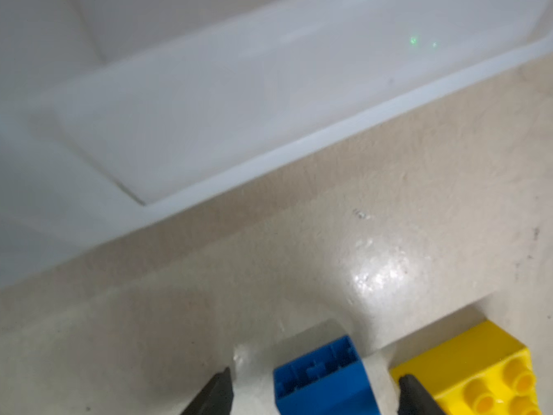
Suppose a tracker confused the two and placed the yellow lego at <476, 374> at the blue lego at <325, 402>'s location. In the image, is its error toward the right or left? Left
If the blue lego at <325, 402> tows the yellow lego at <476, 374> behind it, which way is the pair heading in the image, right or left? Left
